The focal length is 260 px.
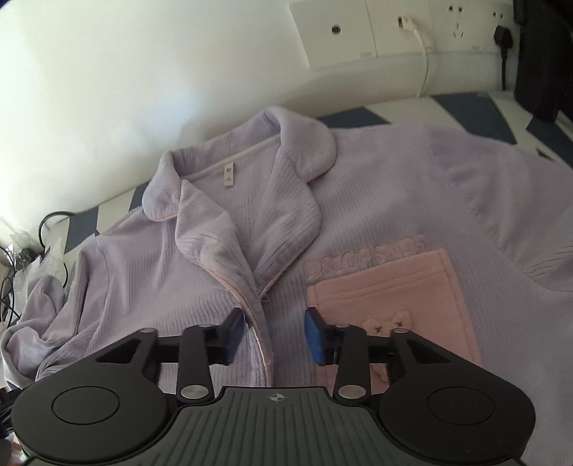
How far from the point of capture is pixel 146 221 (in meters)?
0.283

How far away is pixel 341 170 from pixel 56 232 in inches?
20.88

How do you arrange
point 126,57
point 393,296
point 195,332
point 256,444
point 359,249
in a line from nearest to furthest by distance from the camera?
point 256,444
point 195,332
point 393,296
point 359,249
point 126,57

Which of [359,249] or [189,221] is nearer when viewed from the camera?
[359,249]

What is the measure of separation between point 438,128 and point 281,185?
178mm

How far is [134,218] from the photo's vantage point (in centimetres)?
29.0

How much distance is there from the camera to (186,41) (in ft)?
0.742

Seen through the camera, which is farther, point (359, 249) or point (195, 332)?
point (359, 249)

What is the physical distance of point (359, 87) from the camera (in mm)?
287

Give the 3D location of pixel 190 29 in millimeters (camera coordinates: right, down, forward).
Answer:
(-93, -244, 215)

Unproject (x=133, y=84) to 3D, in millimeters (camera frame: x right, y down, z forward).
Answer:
(-177, -205, 256)

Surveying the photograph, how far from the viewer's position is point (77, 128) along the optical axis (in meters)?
0.283

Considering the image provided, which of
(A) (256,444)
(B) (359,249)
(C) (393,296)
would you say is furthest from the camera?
(B) (359,249)

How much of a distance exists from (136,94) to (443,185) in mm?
358

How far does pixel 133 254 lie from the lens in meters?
0.262

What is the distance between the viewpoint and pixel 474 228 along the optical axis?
0.161 meters

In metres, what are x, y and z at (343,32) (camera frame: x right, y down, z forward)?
(0.080, -0.247, 0.226)

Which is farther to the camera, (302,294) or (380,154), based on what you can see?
(380,154)

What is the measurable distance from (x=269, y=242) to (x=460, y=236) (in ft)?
0.481

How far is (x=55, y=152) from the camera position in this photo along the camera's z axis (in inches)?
11.90

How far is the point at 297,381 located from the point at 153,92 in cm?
34.7

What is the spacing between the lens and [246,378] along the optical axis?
0.143 meters

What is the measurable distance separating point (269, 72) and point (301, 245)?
0.722 ft
